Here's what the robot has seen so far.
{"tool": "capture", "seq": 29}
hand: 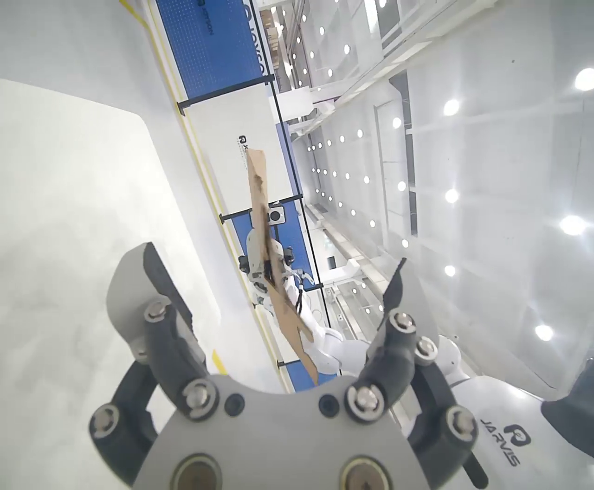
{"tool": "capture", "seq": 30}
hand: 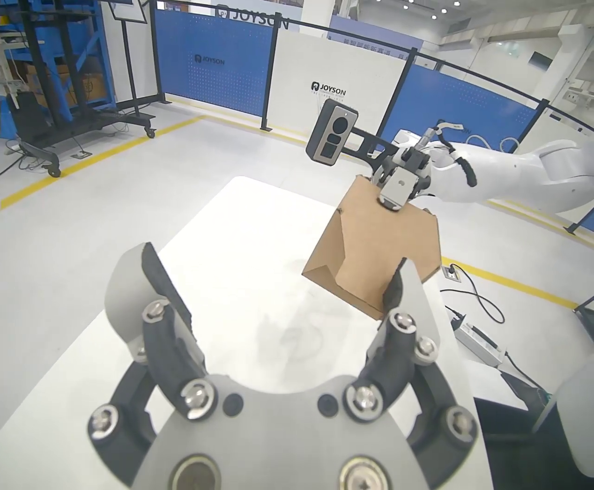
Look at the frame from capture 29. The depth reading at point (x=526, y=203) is 292 cm.
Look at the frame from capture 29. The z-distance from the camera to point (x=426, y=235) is 483 cm.
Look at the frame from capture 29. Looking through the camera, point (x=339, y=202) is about 771 cm away.
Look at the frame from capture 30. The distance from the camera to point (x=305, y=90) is 253 cm.
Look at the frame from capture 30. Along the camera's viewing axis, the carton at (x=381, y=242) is 15 cm out.
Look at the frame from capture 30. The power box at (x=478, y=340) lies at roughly 107 cm from the camera.
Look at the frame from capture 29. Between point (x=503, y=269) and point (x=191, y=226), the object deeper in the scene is point (x=503, y=269).
